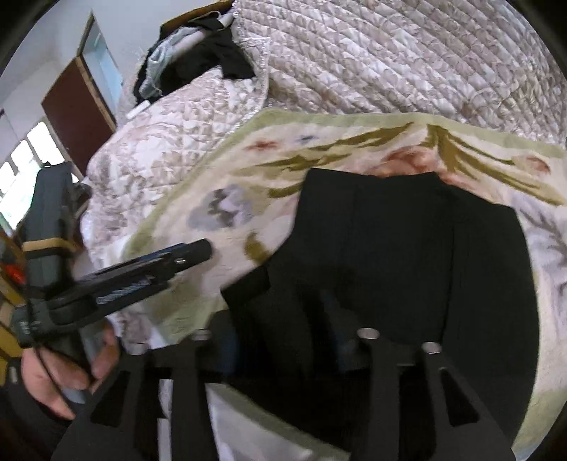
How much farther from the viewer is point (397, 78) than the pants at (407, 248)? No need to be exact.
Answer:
17 cm
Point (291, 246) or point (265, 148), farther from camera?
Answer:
Point (265, 148)
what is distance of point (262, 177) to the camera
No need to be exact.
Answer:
29 cm
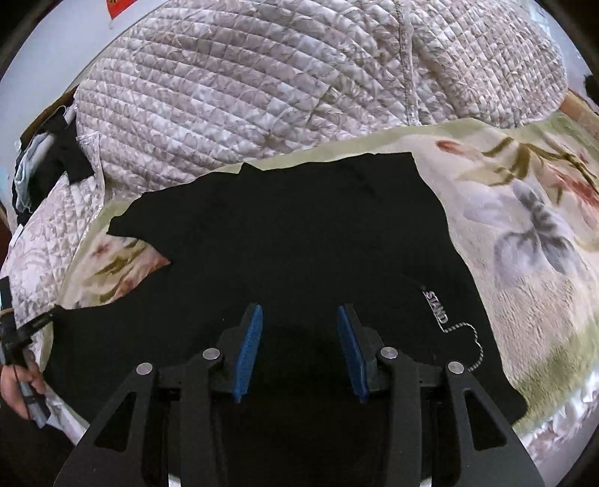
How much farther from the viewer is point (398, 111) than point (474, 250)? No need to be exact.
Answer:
20 cm
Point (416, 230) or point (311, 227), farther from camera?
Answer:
Point (311, 227)
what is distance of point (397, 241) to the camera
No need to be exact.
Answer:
19 cm
